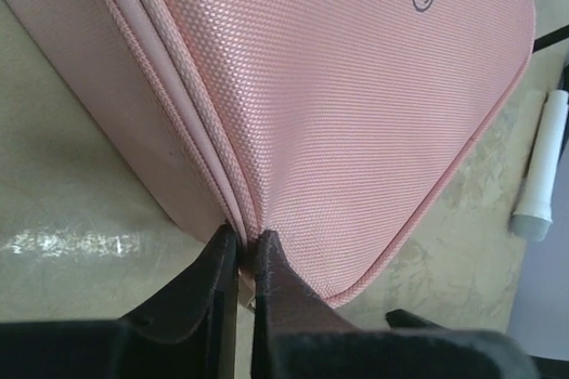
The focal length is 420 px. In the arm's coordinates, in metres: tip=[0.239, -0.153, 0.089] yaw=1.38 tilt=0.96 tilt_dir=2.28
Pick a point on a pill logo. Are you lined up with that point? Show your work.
Pill logo: pixel (424, 0)
Spot straight below the gripper: (185, 213)
Error right in the picture ~ 0.076 m
Error up in the picture ~ 0.089 m
Picture right, in the arm's axes = (cos(yaw), sin(yaw)) = (cos(1.38), sin(1.38)) = (0.190, 0.982)
Picture up, in the arm's axes = (-sin(yaw), cos(yaw)) = (-0.982, 0.190)
Move = error right * picture right + error up * picture up = 0.076 * (0.190, 0.982) + 0.089 * (-0.982, 0.190) = (-0.073, 0.092) m
Goal = tip + move = (0.239, -0.153) + (-0.073, 0.092) = (0.166, -0.061) m
Distance to move = sqrt((-0.073)**2 + 0.092**2) = 0.117 m
Lined up (within 0.02 m)? 0.117 >= 0.02, so no
